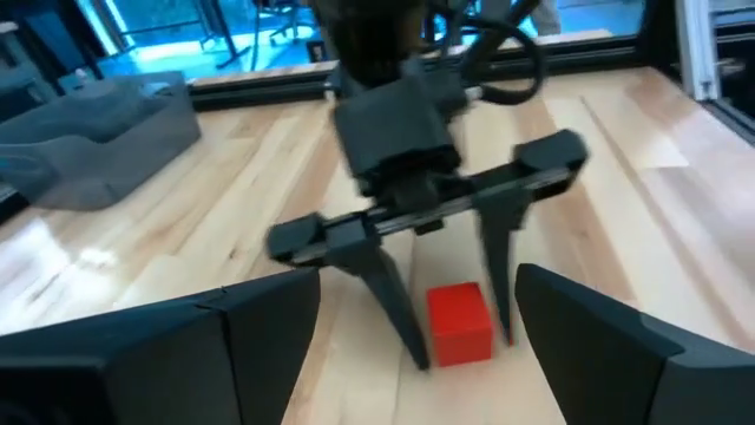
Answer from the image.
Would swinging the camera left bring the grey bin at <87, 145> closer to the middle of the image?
yes

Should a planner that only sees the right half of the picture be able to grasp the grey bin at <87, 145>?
no

